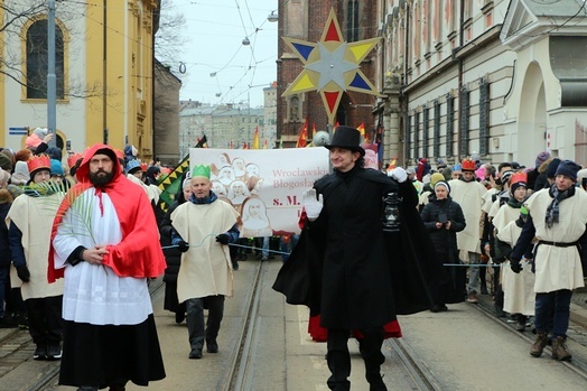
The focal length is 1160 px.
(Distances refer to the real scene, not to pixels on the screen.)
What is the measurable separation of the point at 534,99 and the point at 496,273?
35.0 feet

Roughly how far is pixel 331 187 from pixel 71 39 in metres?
43.5

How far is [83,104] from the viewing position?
166 ft

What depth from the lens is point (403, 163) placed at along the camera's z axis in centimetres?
5326

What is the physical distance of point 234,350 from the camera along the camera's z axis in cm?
1134

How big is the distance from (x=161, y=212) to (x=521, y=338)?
623cm

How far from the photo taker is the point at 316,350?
11329 millimetres

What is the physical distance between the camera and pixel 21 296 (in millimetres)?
11723

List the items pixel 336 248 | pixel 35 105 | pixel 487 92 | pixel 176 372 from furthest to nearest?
pixel 35 105 → pixel 487 92 → pixel 176 372 → pixel 336 248

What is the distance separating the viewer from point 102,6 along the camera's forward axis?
50.5 metres

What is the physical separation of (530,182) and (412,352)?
17.4ft

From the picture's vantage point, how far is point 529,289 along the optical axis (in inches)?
510

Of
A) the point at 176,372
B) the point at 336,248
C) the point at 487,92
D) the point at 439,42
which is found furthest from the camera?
the point at 439,42

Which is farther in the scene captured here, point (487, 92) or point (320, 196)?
point (487, 92)

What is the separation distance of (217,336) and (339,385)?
4.24 m

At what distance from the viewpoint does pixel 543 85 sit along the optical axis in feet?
76.4

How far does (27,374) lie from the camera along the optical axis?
1003 centimetres

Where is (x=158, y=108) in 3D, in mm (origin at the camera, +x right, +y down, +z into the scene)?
(-7835, -5073, 68212)

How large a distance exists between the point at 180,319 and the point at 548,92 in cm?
1093

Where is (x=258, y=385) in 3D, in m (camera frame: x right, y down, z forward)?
(-0.28, 1.53, 9.35)

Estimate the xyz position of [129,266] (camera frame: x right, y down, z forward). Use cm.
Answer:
(-113, 49, 807)

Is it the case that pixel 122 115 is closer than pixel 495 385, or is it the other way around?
pixel 495 385

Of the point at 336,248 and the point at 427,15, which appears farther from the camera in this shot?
the point at 427,15
